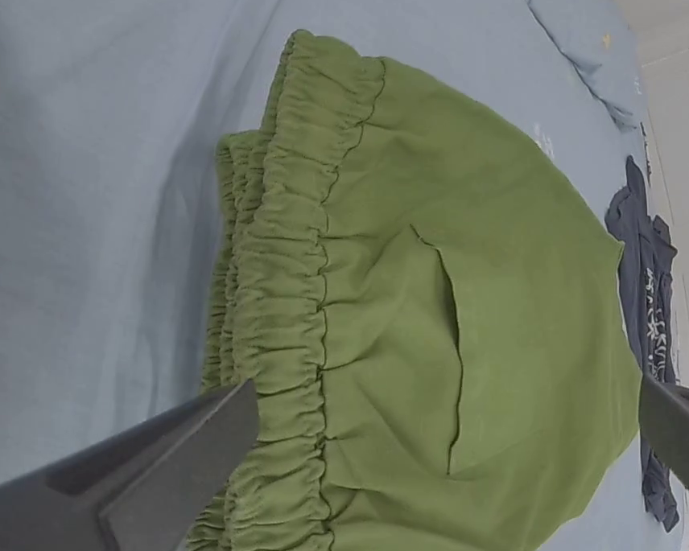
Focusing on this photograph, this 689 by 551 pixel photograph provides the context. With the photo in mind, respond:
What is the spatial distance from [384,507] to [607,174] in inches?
24.71

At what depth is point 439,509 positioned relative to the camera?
154 millimetres

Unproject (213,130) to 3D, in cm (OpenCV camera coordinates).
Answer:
(-5.2, -5.3, 15.4)

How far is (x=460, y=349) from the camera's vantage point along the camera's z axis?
16.8 cm

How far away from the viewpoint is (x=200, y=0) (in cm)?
14.9

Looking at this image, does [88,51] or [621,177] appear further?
[621,177]

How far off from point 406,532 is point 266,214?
0.115 meters

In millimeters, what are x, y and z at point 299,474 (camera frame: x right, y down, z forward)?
(-14, 57, 120)

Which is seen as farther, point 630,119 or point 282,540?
point 630,119

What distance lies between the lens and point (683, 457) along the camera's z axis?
68mm

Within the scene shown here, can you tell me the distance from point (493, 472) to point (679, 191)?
1.070 metres

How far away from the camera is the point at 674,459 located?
7.2cm

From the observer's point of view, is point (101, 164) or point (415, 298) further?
point (415, 298)

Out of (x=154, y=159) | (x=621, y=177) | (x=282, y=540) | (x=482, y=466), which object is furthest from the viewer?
(x=621, y=177)

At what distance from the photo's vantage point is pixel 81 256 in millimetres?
122

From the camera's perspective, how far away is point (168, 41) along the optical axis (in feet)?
0.463

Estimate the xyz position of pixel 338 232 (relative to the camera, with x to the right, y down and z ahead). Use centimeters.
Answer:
(-0.2, -1.4, 13.9)

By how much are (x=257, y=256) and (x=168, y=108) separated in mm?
69

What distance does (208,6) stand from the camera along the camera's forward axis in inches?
5.98

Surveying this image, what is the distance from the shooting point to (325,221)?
13.1cm

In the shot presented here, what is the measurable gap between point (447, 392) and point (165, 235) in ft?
0.394

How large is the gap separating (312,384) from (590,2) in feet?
2.293

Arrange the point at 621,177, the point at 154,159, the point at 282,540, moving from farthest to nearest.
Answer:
1. the point at 621,177
2. the point at 154,159
3. the point at 282,540
